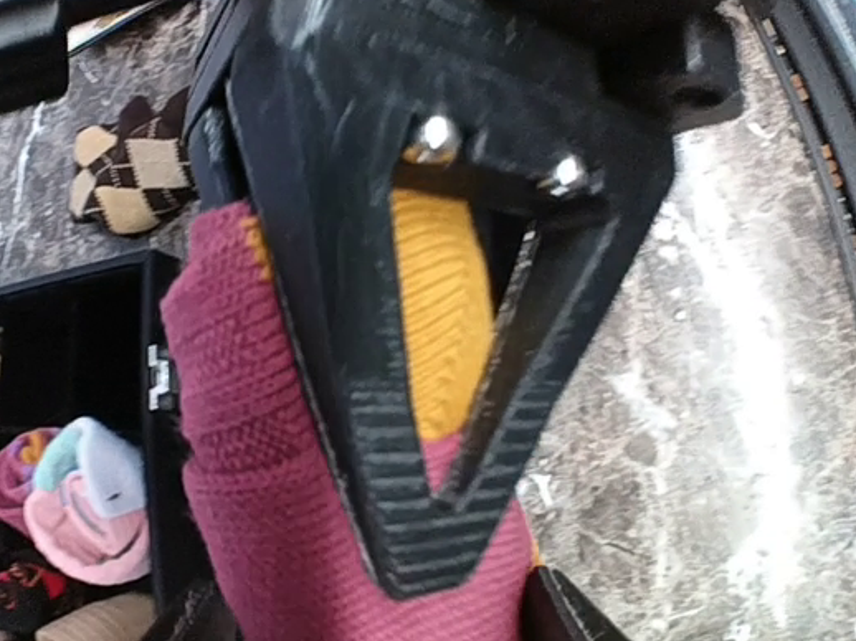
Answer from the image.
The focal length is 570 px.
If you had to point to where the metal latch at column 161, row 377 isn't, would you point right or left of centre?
Right.

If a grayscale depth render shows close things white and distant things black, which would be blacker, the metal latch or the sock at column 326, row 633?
The metal latch.

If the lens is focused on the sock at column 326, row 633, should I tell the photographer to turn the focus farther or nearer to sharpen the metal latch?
Farther.

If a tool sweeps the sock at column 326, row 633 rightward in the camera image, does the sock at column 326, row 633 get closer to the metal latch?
No.

